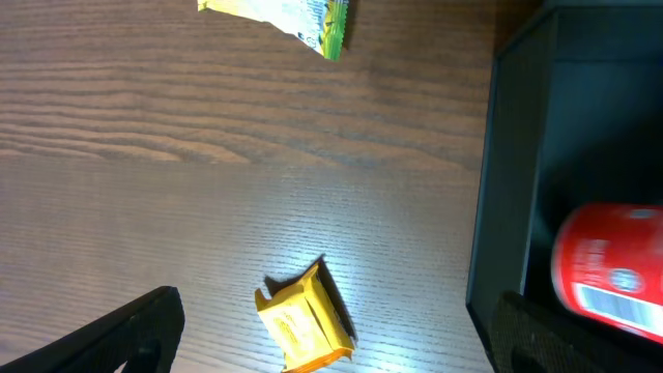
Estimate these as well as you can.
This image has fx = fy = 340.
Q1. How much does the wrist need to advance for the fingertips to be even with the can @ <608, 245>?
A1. approximately 70 millimeters

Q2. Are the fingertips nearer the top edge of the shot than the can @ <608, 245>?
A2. no

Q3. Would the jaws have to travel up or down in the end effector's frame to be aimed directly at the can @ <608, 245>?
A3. down

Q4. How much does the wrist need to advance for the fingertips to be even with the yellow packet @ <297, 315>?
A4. approximately 107 millimeters

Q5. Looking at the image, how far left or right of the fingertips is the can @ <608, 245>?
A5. 142 millimeters to the right

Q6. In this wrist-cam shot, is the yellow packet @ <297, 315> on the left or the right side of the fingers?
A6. left

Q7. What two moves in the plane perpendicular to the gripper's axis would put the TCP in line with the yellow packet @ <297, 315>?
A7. 26 millimeters to the left, 120 millimeters down

